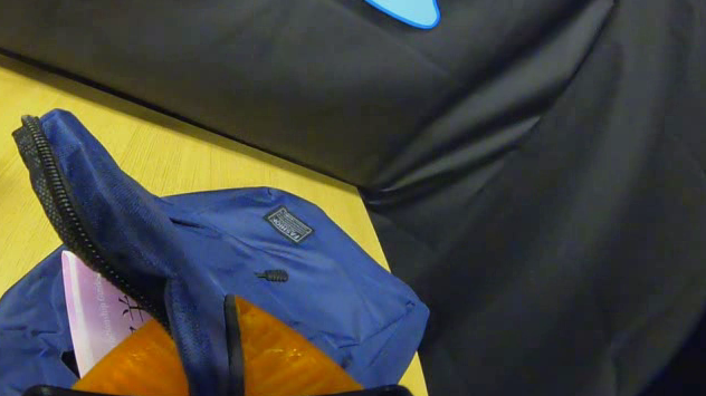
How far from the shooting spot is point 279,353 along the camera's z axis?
4.12 inches

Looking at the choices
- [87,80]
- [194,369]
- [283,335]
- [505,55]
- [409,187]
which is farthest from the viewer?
[409,187]

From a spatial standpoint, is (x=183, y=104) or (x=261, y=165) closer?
(x=183, y=104)

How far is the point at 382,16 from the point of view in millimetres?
461

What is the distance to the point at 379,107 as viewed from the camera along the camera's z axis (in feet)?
1.913

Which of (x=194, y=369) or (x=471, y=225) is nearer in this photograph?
(x=194, y=369)

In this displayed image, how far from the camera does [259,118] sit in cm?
54.3

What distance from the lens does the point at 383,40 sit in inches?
19.39

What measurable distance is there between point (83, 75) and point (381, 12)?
471 millimetres

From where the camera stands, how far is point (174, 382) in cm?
8.0

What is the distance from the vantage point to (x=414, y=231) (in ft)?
2.811

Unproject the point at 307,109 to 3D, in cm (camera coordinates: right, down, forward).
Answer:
(-6.8, -15.8, 55.2)

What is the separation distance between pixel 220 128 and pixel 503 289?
712 millimetres

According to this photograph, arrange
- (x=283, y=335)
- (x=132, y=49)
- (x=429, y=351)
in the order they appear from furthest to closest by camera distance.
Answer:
(x=429, y=351), (x=132, y=49), (x=283, y=335)

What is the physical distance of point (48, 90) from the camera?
0.383m

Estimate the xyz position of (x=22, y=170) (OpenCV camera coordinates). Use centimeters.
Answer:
(-35.3, -2.4, 26.8)

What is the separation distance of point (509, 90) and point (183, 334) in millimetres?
703

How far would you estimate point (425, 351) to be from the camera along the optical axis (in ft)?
2.850

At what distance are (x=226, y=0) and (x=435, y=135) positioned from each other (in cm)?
44.9

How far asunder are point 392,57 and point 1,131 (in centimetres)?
57.3

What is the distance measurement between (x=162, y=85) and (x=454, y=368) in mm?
944

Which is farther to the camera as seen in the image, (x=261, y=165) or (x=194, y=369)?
(x=261, y=165)

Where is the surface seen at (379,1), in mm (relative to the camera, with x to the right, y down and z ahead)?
(61, -305, 443)
